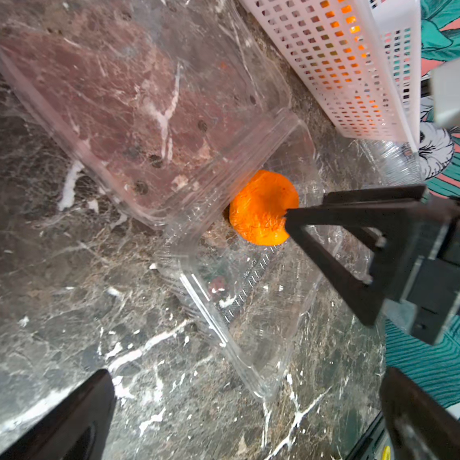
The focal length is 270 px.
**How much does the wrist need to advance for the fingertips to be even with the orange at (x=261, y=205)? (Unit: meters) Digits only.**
0.138

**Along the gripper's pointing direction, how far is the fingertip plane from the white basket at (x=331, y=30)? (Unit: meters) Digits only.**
0.231

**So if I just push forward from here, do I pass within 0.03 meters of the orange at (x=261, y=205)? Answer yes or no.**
Yes

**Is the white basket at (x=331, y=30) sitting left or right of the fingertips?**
right

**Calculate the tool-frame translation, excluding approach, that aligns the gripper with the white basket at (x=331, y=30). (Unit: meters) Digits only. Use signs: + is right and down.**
(0.078, -0.125)

